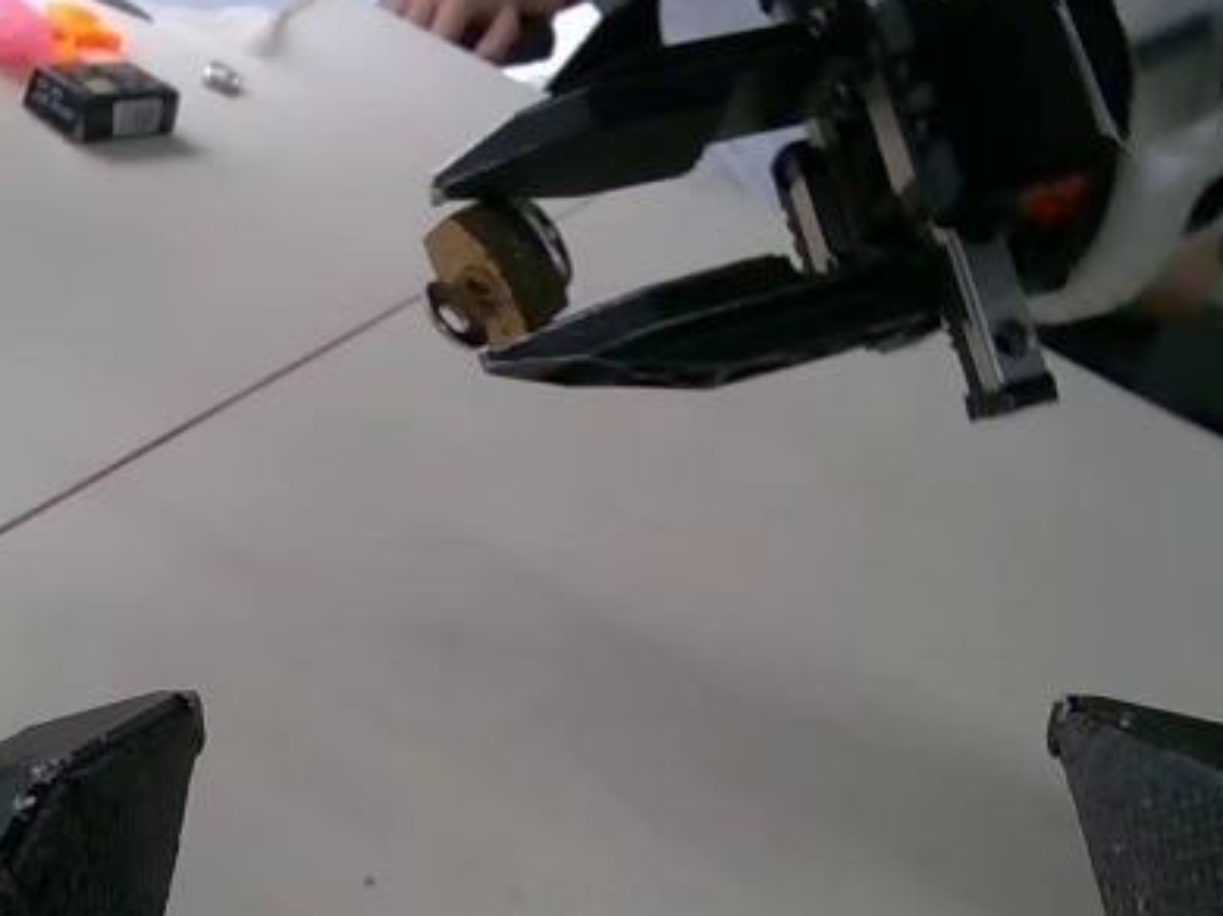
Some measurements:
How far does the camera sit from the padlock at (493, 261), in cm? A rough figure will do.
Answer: 22 cm
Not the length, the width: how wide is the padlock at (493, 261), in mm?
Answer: 26 mm
